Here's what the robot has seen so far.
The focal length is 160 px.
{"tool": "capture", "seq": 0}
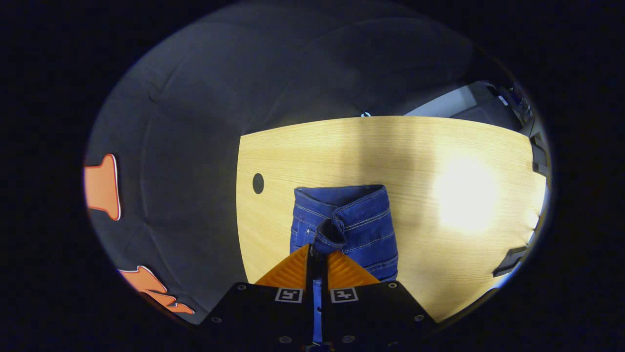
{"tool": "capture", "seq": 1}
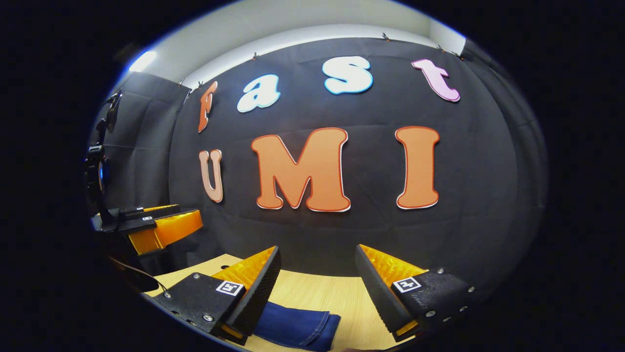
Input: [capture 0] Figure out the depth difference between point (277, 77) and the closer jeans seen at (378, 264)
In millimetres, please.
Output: 227
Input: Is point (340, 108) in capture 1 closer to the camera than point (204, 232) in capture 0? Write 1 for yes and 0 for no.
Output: 0
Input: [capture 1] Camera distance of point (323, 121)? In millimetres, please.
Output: 506
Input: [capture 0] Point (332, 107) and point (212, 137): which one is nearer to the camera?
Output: point (212, 137)
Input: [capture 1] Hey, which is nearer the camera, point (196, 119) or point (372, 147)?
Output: point (372, 147)
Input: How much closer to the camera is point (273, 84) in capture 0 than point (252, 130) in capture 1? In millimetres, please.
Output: 188
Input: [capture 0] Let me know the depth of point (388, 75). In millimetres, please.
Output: 505
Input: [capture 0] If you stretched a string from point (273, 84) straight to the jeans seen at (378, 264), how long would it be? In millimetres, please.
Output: 570
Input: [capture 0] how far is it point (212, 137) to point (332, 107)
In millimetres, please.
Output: 491
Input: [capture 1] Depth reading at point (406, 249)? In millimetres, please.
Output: 474
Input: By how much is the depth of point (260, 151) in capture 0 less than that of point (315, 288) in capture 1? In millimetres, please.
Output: 115
